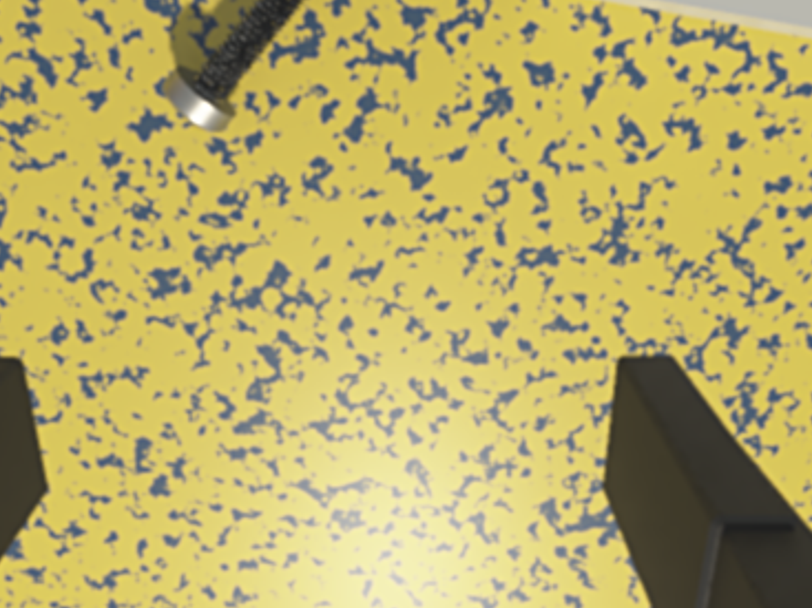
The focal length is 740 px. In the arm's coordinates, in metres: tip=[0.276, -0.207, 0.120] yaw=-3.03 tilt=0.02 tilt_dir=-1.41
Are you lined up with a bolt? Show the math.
Bolt: at (253, 34)
Spot straight below the gripper: (359, 199)
Offset right in the picture ≈ -0.024 m
Offset up in the picture ≈ 0.046 m
Picture right, in the arm's axes = (cos(yaw), sin(yaw)) = (cos(-3.03), sin(-3.03)) = (-0.994, -0.111)
Picture up, in the arm's axes = (-sin(yaw), cos(yaw)) = (0.111, -0.994)
Move = offset right × picture right + offset up × picture up = -0.024 × (-0.994, -0.111) + 0.046 × (0.111, -0.994) = (0.029, -0.043) m
Target = tip + move = (0.276, -0.207) + (0.029, -0.043) = (0.305, -0.250) m
Length of the move = √(0.029² + (-0.043)²) = 0.052 m
Lined up (within 0.02 m)? 0.052 ≥ 0.02, so no
